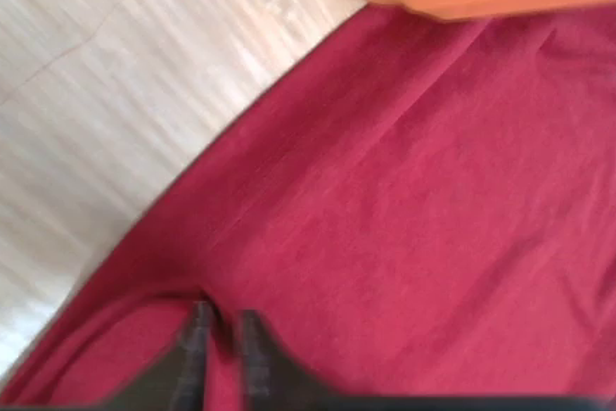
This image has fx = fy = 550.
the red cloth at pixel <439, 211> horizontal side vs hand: right
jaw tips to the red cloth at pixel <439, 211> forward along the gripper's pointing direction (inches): 3.9
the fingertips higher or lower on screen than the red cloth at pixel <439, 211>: lower
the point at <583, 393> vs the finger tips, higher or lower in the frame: lower
